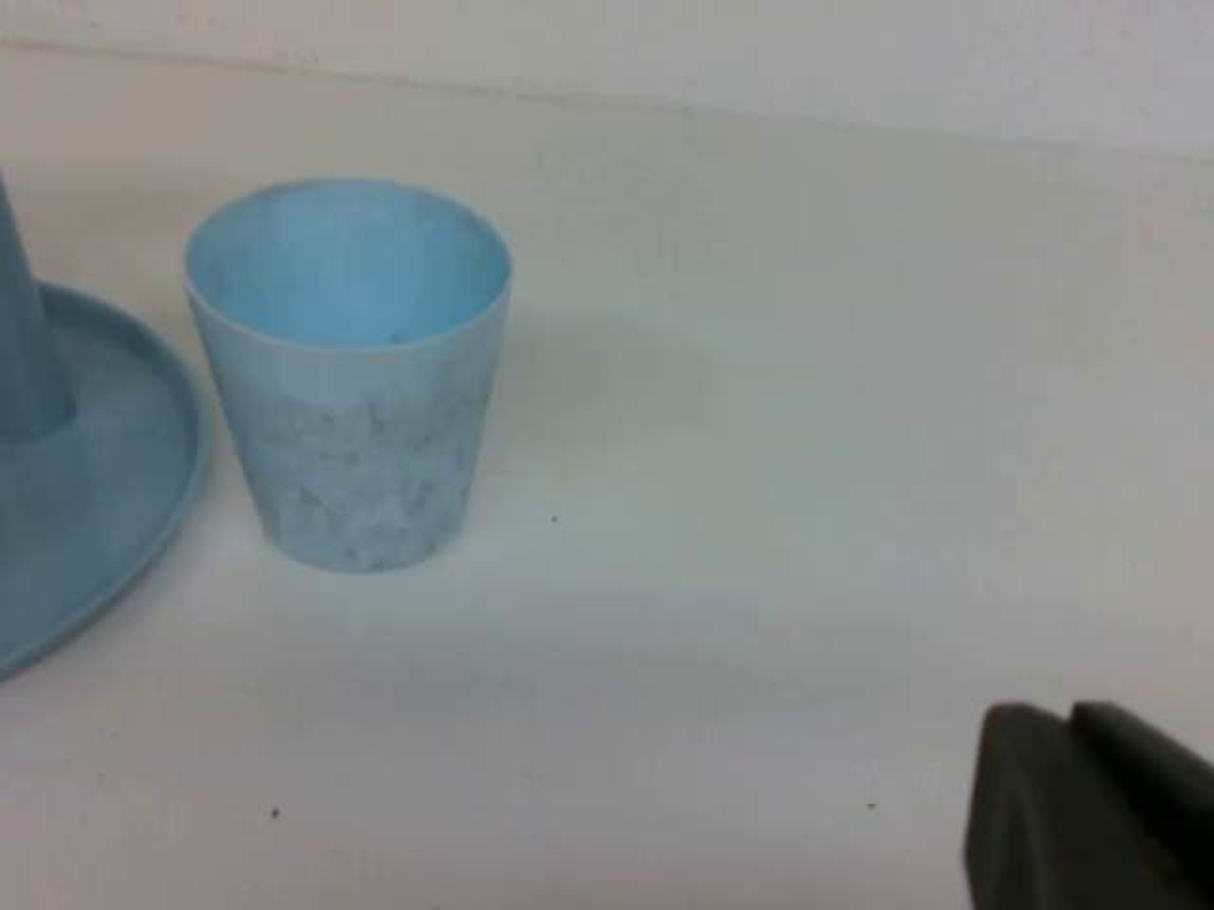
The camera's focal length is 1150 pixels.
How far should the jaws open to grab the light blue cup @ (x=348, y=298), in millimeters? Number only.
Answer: 65
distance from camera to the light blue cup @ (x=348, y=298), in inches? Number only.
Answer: 12.5
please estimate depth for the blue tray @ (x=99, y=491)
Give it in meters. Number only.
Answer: 0.329
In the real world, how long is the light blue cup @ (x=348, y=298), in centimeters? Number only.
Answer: 10.3
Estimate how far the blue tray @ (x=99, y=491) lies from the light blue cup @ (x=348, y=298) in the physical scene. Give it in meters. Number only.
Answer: 0.091
